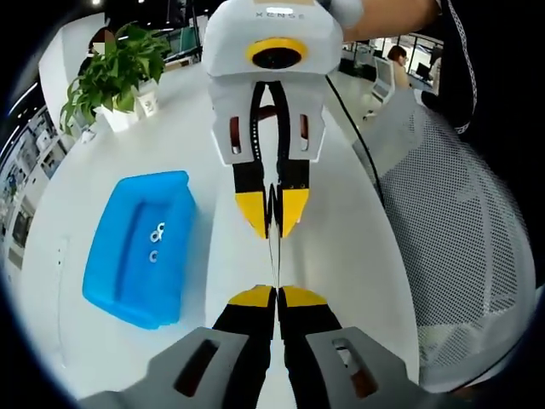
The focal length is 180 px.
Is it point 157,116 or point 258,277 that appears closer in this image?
point 258,277

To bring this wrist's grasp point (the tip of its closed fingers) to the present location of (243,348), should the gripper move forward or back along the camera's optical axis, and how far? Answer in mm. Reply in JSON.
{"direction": "back", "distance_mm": 69}

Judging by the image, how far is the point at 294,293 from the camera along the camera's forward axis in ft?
0.324

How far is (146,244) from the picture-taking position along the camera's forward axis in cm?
18.0

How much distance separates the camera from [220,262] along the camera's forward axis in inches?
6.99

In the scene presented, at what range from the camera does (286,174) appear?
0.130 metres

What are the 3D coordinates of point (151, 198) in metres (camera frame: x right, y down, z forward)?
(-0.175, -0.010, 0.209)

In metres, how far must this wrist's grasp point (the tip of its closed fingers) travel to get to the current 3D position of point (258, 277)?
0.060

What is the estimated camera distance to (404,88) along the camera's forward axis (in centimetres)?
19.0

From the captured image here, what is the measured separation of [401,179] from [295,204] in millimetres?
218

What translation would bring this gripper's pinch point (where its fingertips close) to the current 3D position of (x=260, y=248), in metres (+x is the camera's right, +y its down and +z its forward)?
(-0.020, -0.013, 0.073)

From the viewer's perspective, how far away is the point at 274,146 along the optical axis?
0.963ft

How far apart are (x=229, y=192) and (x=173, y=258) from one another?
115 mm

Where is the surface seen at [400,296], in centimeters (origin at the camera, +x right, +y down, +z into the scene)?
(14.2, 10.4, 14.9)

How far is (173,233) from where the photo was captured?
15.6 cm

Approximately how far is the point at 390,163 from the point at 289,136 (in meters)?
0.251

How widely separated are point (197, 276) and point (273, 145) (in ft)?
0.766

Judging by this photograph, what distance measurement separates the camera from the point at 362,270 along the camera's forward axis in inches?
6.77

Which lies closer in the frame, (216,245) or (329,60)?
(329,60)

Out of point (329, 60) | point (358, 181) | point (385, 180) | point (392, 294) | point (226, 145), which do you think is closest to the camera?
point (329, 60)

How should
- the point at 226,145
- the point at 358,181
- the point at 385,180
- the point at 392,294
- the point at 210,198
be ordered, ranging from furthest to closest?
the point at 385,180 > the point at 358,181 > the point at 210,198 > the point at 392,294 > the point at 226,145

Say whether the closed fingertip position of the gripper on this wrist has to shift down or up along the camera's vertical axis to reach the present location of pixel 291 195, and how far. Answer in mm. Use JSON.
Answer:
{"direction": "up", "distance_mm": 66}

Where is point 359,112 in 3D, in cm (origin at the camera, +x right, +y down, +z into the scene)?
(111.5, -123.1, 196.9)

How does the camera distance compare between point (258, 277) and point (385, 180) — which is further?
point (385, 180)

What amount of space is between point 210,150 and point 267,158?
104 millimetres

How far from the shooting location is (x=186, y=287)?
15.8 centimetres

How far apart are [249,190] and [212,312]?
0.124 m
